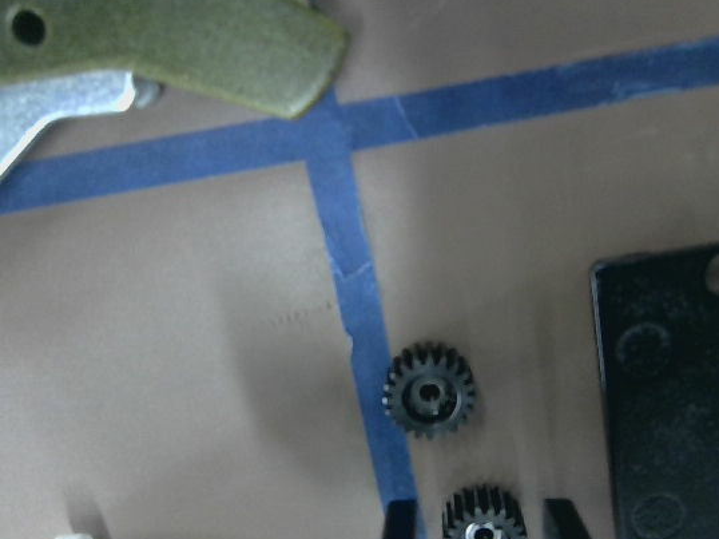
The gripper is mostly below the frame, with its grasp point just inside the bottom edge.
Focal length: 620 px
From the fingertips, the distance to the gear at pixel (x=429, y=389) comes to 4.3 centimeters.
